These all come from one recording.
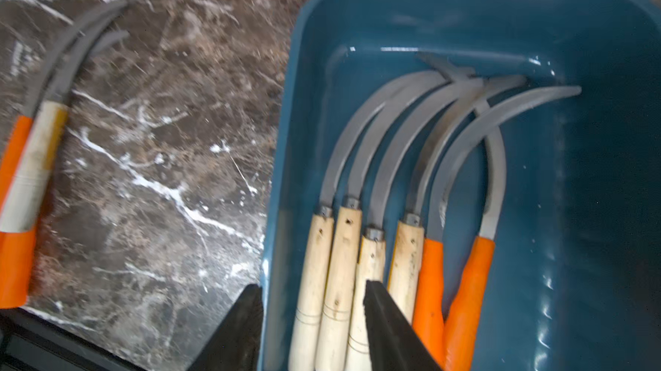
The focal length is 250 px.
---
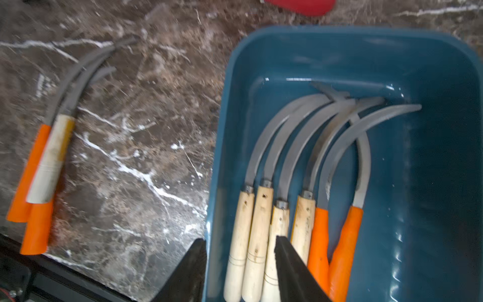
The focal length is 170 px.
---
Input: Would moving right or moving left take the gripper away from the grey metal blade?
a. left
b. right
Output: a.
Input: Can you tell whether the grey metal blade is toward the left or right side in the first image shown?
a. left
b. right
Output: b.
